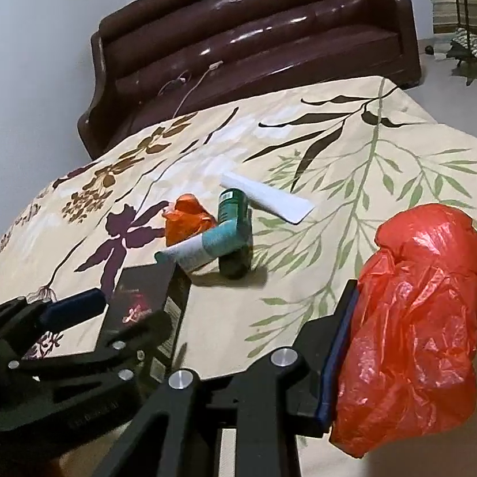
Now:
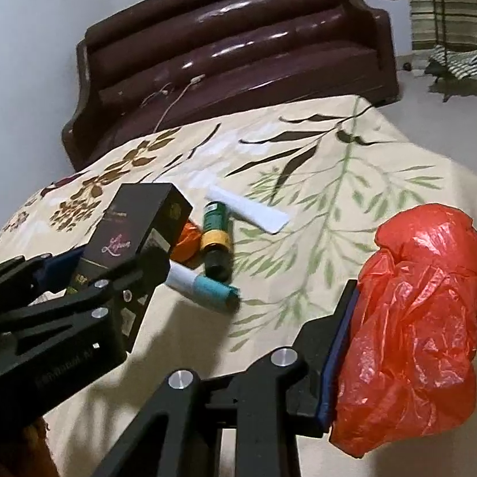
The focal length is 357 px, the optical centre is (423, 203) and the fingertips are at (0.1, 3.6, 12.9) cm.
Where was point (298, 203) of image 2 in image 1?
[323, 190]
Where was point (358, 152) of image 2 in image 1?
[386, 134]
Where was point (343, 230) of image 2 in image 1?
[372, 219]
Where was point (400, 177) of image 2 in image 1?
[433, 161]
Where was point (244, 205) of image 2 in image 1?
[263, 193]
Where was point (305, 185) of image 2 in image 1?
[330, 169]
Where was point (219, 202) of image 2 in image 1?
[235, 189]
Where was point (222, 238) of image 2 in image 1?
[239, 229]
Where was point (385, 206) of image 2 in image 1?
[420, 192]
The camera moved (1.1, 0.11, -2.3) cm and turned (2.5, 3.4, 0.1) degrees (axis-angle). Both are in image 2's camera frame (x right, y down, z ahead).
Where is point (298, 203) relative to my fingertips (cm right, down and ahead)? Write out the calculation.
Same point in image 1: (323, 190)
Lens distortion: small
Corrected for the turn = (323, 190) rotated by (-2.5, -3.4, -0.1) degrees = (300, 206)
Shift in y = 206 - 203 = 3 px, too small to triangulate
Depth by eye: about 27.8 cm
Right of the camera: about -10.2 cm
Down from the camera: about 0.0 cm
From the fingertips = (right, down, depth) - fingertips = (-10.2, 0.0, 27.8) - (0.1, 3.6, 12.9) = (-10.3, -3.6, 14.9) cm
Would closing now pinch that exact spot? no
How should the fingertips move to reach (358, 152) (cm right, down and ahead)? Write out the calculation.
Same point in image 1: (386, 134)
Lens distortion: small
Corrected for the turn = (386, 134) rotated by (-2.5, -3.4, -0.1) degrees = (365, 150)
Shift in x = 365 - 358 = 7 px, too small to triangulate
Depth by eye: about 34.2 cm
Right of the camera: about -6.4 cm
Down from the camera: about -5.0 cm
From the fingertips = (right, down, depth) - fingertips = (-6.4, -5.0, 34.2) - (0.1, 3.6, 12.9) = (-6.5, -8.6, 21.3) cm
Would closing now pinch that exact spot? no
